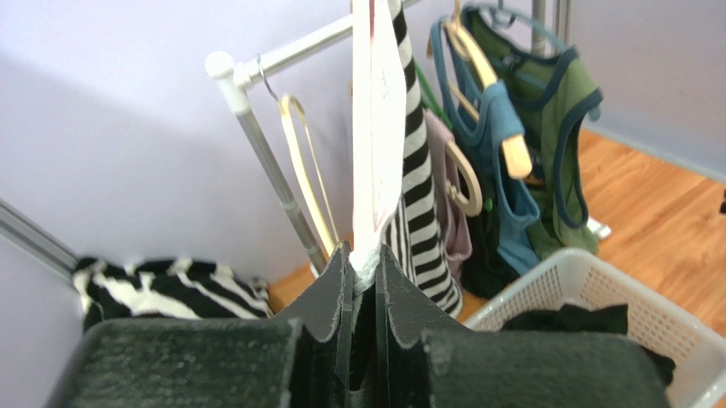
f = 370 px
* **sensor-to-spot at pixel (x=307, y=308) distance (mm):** 84
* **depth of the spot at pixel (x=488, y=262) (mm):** 644
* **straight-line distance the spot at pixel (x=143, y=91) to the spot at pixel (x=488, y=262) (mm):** 640
